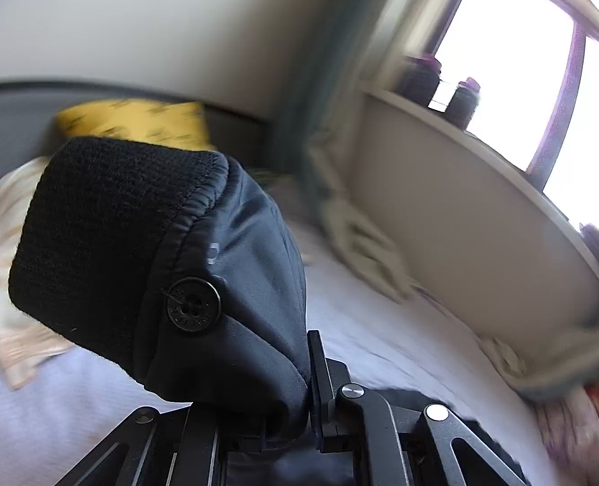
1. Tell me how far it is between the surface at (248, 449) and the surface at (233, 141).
91.8 centimeters
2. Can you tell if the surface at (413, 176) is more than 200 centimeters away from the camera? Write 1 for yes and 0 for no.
0
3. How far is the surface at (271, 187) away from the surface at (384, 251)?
44.4 centimeters
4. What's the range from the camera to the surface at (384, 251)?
81.6 centimeters
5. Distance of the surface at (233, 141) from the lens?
86.1 centimeters
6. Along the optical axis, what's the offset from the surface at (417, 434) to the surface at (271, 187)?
90.2 centimeters
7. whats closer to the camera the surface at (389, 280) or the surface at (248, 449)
the surface at (248, 449)
